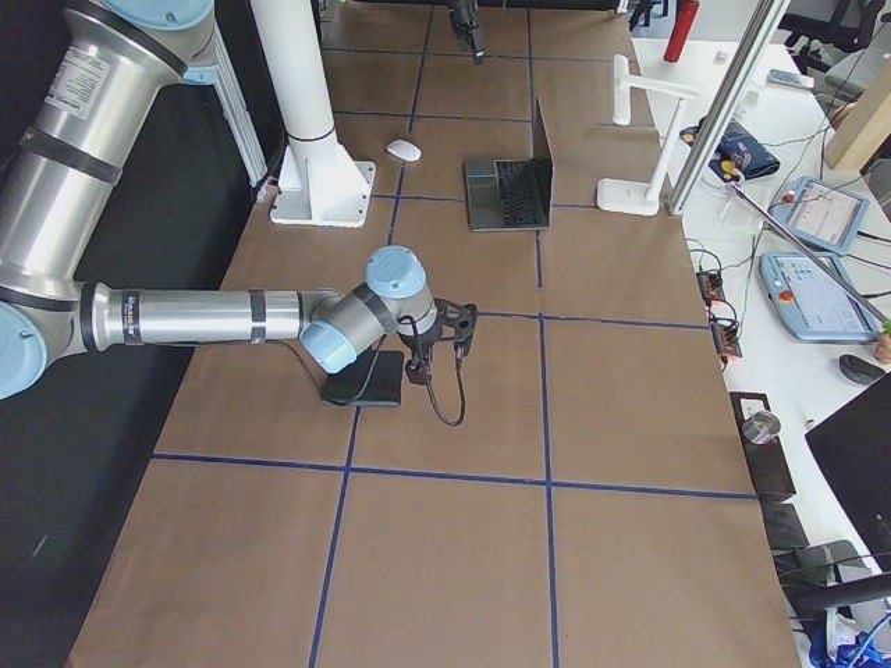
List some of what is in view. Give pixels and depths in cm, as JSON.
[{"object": "grey laptop", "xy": [517, 192], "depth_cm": 149.5}, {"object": "black desk mouse", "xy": [855, 369], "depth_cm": 124.9}, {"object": "orange electronics boards", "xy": [726, 333], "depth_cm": 129.0}, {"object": "white computer mouse", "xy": [407, 150], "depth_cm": 157.1}, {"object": "red cylinder", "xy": [684, 21], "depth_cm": 200.6}, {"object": "black monitor corner", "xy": [852, 446], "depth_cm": 89.9}]
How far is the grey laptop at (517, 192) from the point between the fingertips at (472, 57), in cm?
37.9
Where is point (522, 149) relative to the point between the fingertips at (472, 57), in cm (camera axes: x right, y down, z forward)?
17.0, 16.9, 23.0
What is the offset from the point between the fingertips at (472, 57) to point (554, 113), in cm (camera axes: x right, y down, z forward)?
29.5, 1.0, 34.0
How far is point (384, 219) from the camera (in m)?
1.437
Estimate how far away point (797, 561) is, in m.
1.012
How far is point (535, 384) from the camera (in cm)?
113.3
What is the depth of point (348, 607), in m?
0.888
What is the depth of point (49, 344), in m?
0.556
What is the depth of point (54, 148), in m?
0.517
